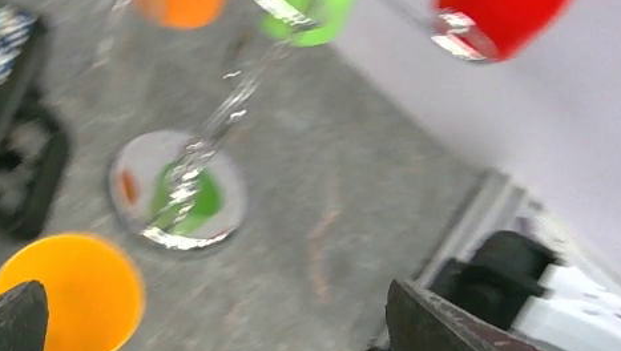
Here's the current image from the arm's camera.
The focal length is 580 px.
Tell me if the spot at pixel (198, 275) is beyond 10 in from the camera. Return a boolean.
true

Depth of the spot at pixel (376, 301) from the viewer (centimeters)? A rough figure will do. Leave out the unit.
63

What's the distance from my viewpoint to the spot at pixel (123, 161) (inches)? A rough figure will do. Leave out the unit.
22

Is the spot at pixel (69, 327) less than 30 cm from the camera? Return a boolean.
false

